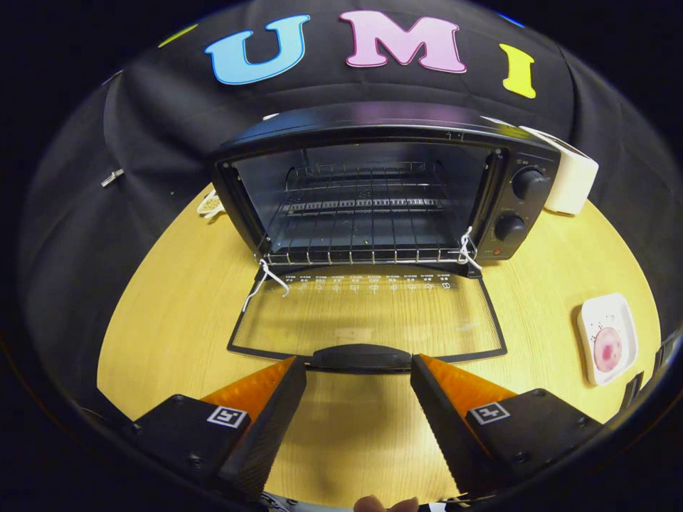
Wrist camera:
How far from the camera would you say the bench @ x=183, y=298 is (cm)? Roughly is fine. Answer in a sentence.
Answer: The photo places the bench @ x=183, y=298 at a depth of 32 centimeters.
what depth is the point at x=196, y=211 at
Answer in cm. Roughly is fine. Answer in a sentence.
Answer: From the viewpoint of this photo, the point at x=196, y=211 is 51 centimeters away.
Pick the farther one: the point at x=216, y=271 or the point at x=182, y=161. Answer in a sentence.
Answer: In terms of distance to the camera, between the point at x=216, y=271 and the point at x=182, y=161 the larger belongs to the point at x=182, y=161.
